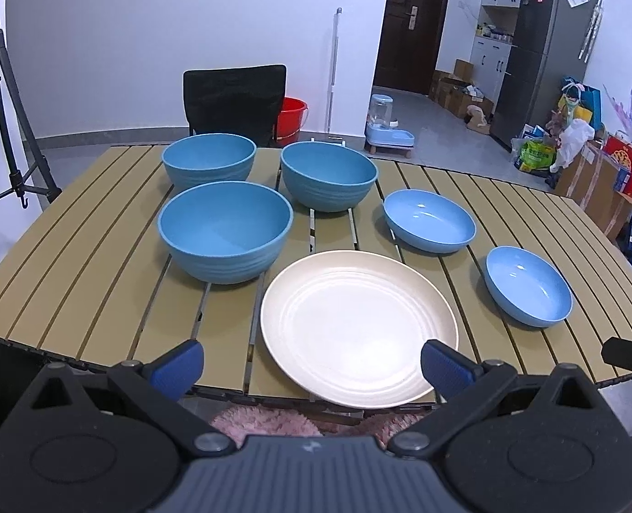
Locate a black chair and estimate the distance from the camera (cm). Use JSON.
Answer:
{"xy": [235, 100], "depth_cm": 102.3}

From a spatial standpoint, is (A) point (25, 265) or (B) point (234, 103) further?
(B) point (234, 103)

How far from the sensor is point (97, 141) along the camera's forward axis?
1837mm

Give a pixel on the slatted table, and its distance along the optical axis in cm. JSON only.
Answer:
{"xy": [86, 247], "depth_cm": 39.7}

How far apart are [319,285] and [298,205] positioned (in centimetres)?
18.6

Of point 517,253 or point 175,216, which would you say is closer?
point 175,216

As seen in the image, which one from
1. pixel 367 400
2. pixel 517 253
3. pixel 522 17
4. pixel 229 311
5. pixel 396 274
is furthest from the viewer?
pixel 522 17

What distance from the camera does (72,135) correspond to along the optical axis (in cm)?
177.7

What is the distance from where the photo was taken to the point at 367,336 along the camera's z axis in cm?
32.8

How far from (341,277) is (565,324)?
321 millimetres

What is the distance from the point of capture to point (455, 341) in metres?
0.309

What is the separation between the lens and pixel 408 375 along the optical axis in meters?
0.293

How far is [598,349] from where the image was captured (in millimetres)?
336

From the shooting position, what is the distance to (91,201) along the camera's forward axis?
485mm

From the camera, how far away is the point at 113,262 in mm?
382

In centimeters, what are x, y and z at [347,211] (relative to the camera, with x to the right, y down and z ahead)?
(4.9, -6.9, 52.2)

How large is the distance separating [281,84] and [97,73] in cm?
141.4

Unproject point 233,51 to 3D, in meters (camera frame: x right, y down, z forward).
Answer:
(-0.441, -1.107, 1.566)

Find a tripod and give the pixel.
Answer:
[2, 113]

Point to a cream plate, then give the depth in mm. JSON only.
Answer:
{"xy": [357, 326], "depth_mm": 338}

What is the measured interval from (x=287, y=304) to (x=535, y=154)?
8.339 ft

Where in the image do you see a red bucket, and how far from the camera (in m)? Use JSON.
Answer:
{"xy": [292, 115], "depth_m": 1.565}
